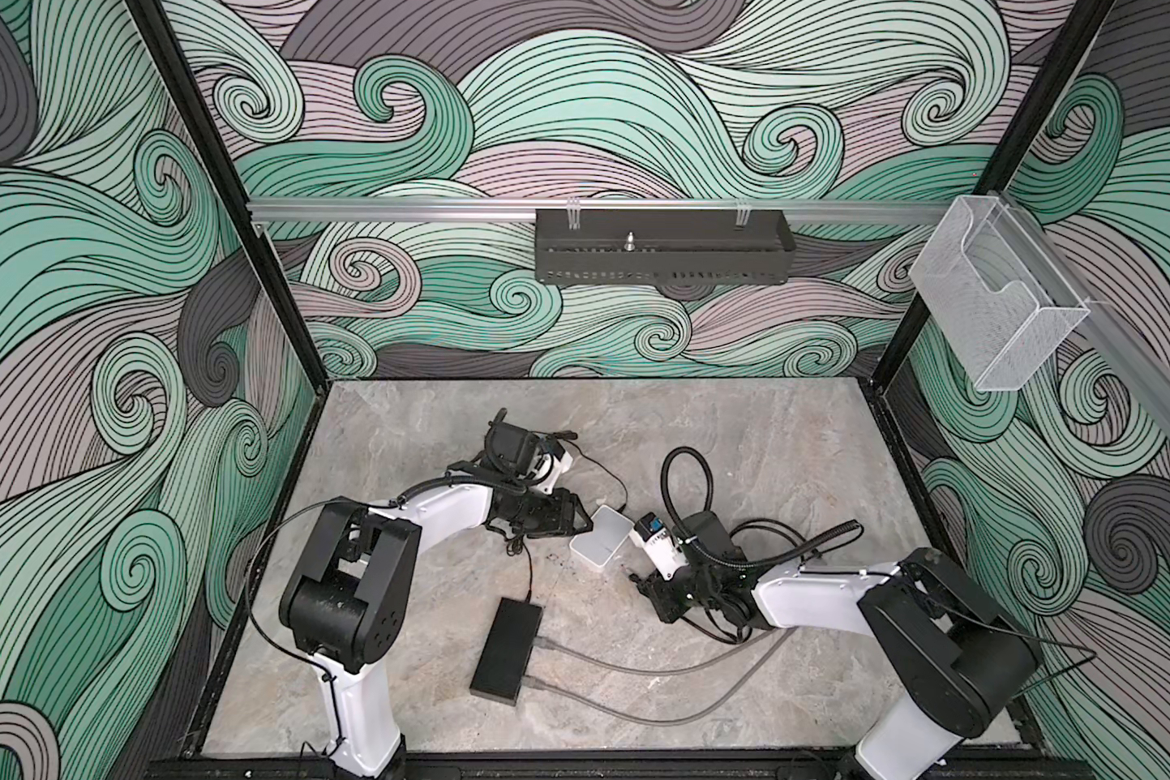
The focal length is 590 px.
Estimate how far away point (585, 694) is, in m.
0.838
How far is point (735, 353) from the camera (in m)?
1.250
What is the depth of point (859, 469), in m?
1.107
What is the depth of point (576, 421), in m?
1.173
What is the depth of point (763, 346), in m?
1.231
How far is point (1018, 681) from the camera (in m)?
0.470
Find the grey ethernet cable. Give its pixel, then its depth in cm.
(546, 643), 87.3 cm
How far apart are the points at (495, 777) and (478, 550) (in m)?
0.338
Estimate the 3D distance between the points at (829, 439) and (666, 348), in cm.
37.3
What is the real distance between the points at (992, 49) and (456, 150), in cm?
78.1
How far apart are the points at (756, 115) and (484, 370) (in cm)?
69.0
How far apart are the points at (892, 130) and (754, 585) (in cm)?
73.5
